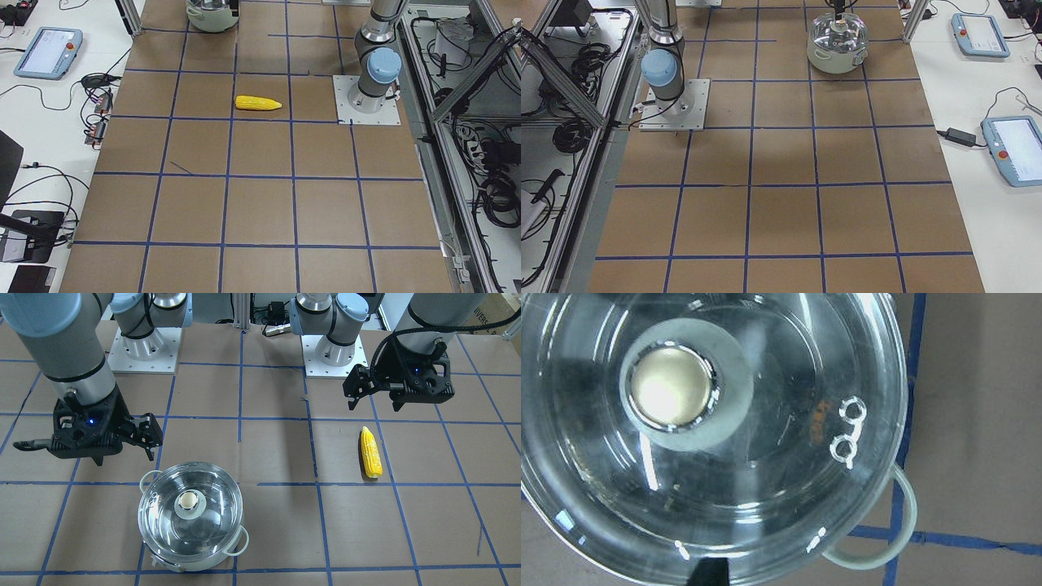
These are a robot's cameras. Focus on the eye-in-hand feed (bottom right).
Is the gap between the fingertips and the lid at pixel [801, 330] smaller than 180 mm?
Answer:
no
